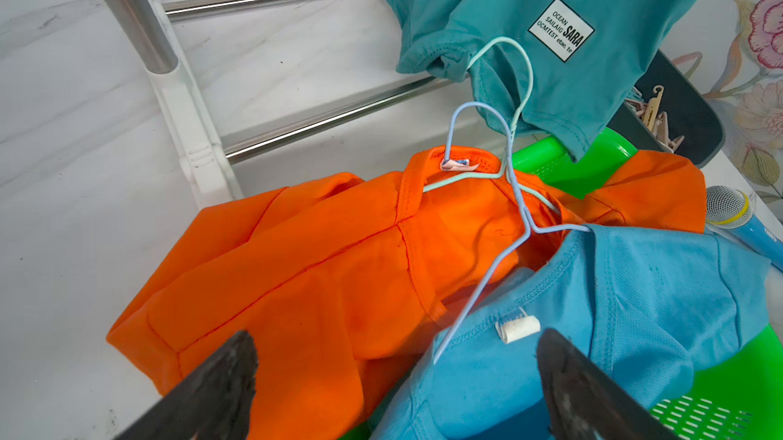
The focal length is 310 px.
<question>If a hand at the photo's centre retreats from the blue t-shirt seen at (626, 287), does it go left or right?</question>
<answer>Left</answer>
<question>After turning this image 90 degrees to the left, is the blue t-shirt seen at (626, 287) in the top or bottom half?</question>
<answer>Top</answer>
